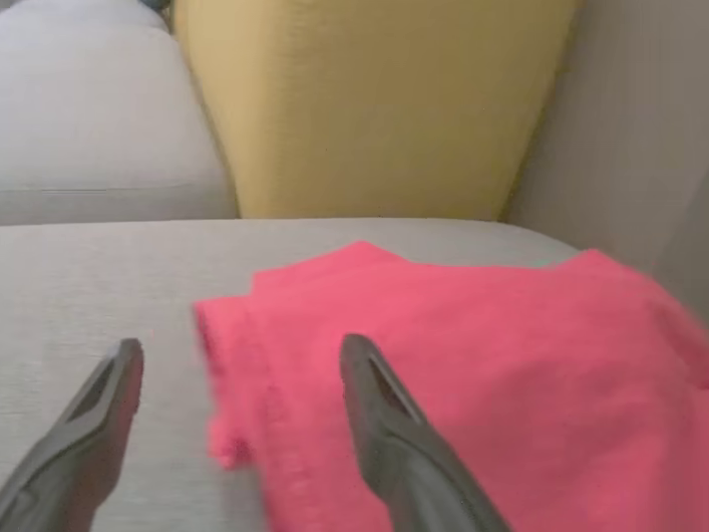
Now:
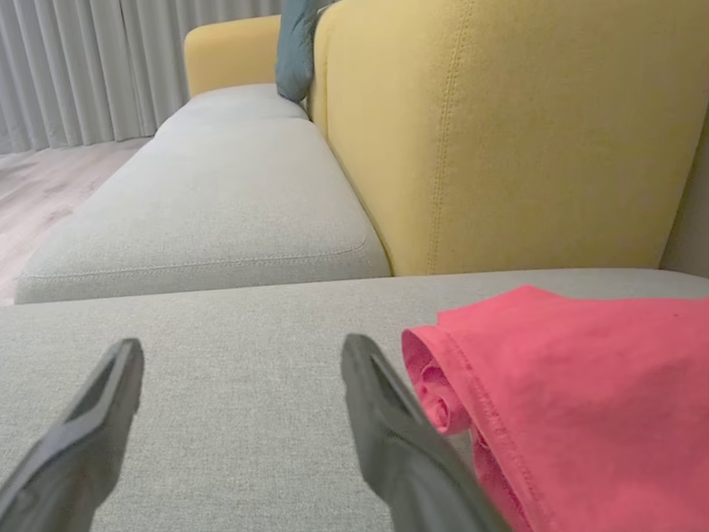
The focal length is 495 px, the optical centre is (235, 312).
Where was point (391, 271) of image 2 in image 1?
[235, 210]
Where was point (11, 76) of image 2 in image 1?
out of view
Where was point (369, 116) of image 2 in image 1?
[221, 26]
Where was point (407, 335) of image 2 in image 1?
[196, 311]
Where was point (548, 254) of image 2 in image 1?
[395, 200]
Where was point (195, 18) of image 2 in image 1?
out of view
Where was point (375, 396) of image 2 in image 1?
on the gripper
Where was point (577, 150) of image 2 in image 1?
[433, 83]
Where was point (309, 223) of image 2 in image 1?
[143, 148]
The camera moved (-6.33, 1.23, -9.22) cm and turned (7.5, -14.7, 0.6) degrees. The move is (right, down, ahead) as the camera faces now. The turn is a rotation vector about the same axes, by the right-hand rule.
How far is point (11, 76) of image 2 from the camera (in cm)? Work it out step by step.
In image 1: out of view, so can't triangulate
Depth ≈ 362.3 cm
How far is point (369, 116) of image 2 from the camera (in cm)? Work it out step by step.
In image 1: (221, 26)
Lens distortion: small
Corrected for the turn = (221, 26) rotated by (-7.5, 14.7, -0.6) degrees = (344, 101)
Shift in x = 344 - 369 = -25 px
Pixels from centre = 344 - 235 = 109 px
Depth = (focal length × move right - pixels from centre × move ahead) / shift = (495 × (-6.33) - 109 × (-9.22)) / (-25) = (-3133.35 - (-1004.98)) / (-25) = -2128.37 / (-25) = 85.1 cm
